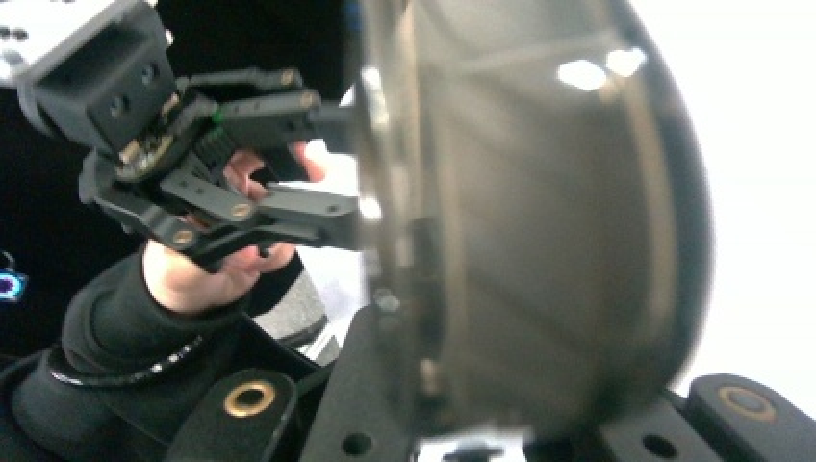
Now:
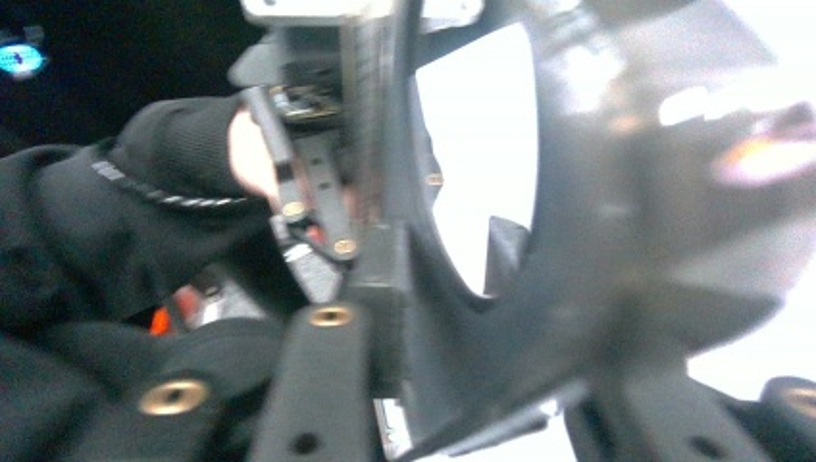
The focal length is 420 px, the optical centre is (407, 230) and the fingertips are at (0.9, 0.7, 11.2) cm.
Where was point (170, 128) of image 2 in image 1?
[101, 319]
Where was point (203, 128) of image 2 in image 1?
[129, 303]
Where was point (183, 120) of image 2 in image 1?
[112, 304]
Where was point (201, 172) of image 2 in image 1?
[150, 340]
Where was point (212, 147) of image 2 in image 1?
[147, 314]
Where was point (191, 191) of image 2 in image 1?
[152, 359]
